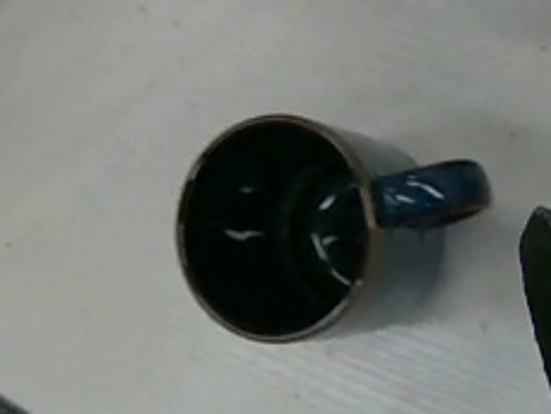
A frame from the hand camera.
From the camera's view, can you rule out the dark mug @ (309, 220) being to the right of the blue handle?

yes

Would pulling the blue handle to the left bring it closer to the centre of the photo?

yes

